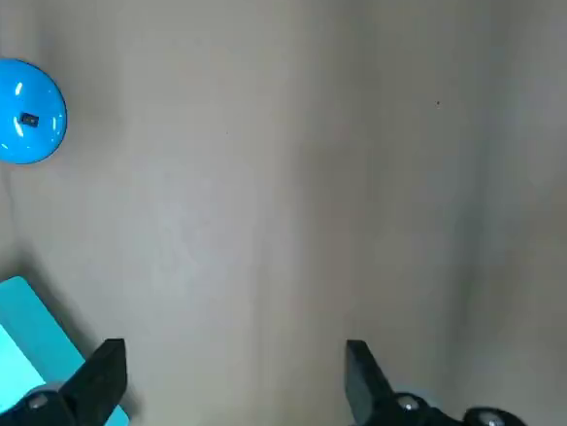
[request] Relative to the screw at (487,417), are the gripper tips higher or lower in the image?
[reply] Higher.
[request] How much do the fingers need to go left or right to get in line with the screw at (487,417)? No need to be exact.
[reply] Right by 6cm.
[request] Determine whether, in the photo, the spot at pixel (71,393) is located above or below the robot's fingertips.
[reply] Below.
